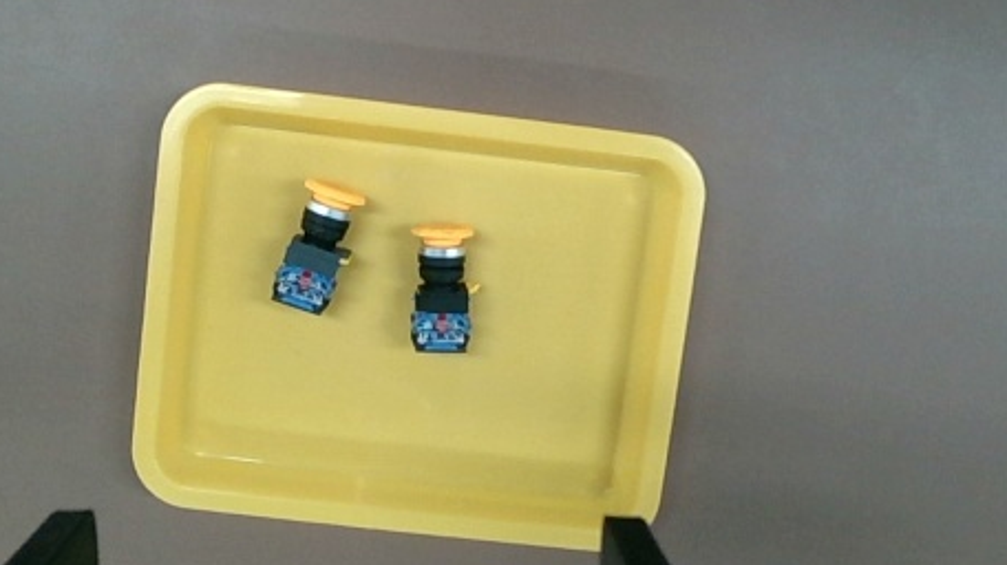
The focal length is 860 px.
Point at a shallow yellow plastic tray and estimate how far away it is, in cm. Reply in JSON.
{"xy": [274, 411], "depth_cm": 55.7}
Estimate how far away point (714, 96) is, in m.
0.548
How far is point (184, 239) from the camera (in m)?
0.532
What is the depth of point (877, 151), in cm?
55.3
